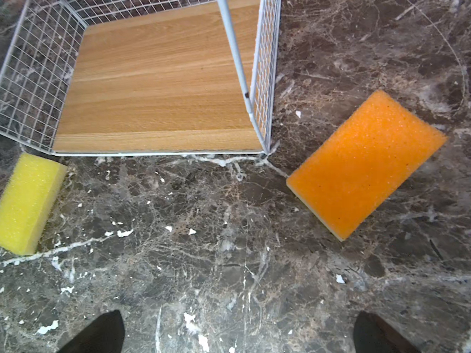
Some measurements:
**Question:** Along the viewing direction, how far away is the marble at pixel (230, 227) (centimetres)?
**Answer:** About 24.9 centimetres.

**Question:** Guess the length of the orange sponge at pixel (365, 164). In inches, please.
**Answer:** About 4.7 inches.

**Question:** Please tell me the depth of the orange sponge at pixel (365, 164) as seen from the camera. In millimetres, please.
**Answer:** About 210 millimetres.

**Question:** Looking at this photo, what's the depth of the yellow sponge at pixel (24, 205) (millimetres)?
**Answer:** About 308 millimetres.

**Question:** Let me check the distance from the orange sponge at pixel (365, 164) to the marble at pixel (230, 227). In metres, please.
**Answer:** About 0.137 metres.

